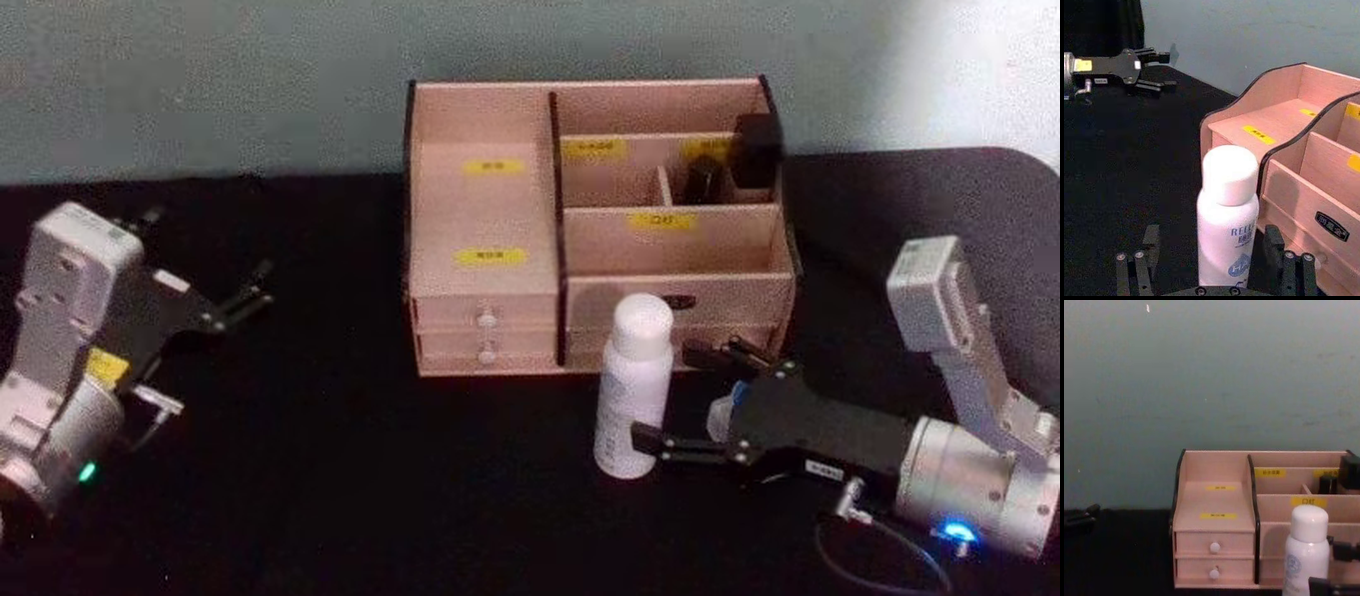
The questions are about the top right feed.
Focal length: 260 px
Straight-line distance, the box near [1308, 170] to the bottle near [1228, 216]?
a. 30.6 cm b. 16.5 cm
b
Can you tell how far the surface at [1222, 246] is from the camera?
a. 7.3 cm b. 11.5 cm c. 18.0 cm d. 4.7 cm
c
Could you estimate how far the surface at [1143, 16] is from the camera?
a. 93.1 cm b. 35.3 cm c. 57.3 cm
a
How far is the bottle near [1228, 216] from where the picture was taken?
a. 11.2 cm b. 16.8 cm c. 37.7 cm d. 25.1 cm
b
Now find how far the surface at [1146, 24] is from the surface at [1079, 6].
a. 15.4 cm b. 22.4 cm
b
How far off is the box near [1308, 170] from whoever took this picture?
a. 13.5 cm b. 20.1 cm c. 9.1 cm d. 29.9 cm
d
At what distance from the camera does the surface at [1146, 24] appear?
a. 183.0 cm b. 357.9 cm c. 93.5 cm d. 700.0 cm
c
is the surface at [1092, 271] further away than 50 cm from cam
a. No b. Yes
a
